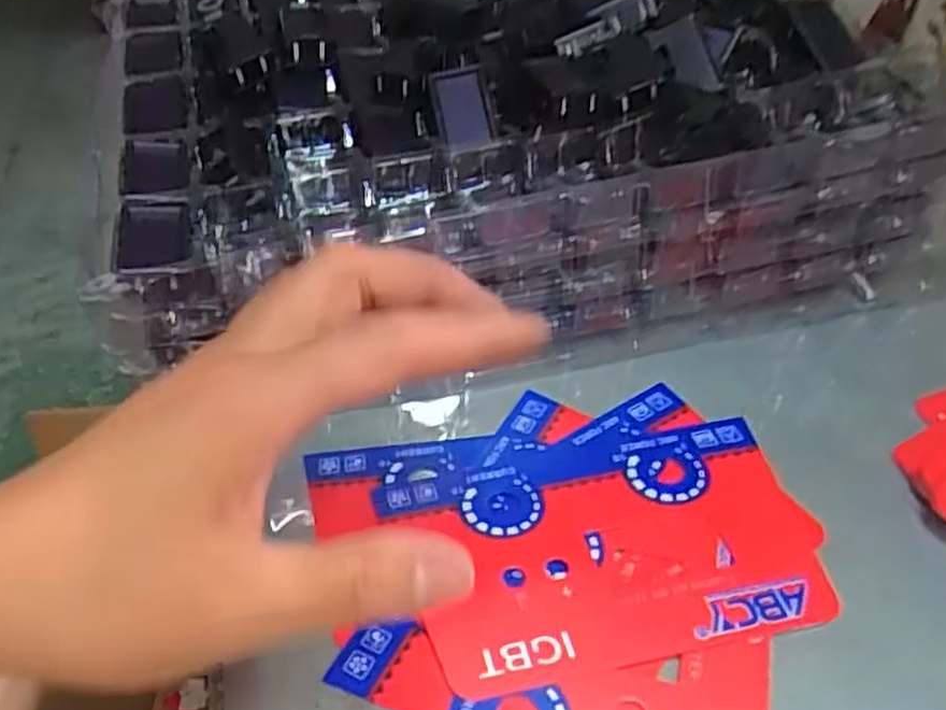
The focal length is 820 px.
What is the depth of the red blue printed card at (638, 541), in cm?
27.6
